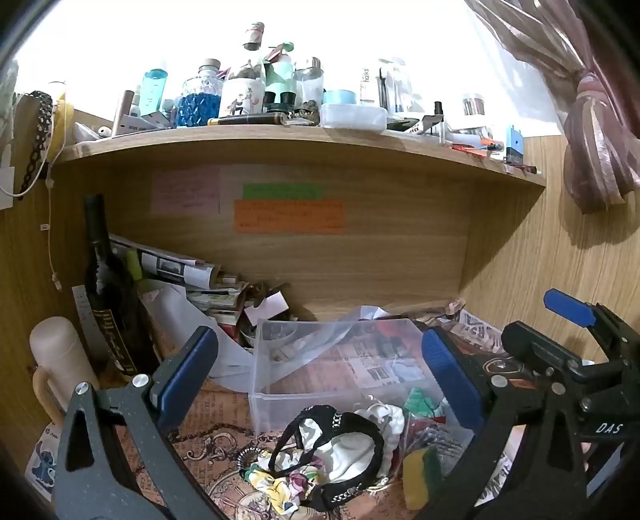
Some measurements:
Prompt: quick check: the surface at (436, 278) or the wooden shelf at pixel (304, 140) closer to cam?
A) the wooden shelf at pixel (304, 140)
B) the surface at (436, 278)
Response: A

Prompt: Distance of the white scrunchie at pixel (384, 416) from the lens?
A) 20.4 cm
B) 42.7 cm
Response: A

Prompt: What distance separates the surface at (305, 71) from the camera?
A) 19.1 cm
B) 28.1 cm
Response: B

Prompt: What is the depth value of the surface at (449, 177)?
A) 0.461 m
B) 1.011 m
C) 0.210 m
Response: A

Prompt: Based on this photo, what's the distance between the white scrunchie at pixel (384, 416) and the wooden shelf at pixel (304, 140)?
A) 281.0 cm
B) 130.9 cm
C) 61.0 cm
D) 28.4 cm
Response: D

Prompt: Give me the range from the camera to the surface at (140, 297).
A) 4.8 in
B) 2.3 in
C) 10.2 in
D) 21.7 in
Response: C

